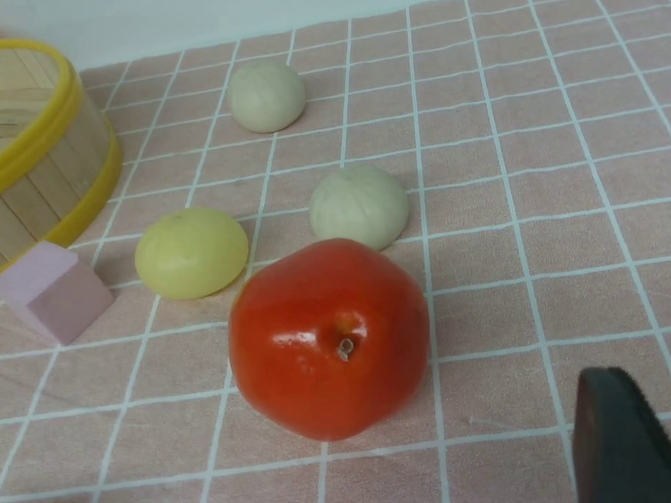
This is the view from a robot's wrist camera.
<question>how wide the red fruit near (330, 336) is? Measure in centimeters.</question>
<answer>7.7 cm.</answer>
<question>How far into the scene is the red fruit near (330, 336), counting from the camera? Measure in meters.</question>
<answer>0.221 m.</answer>
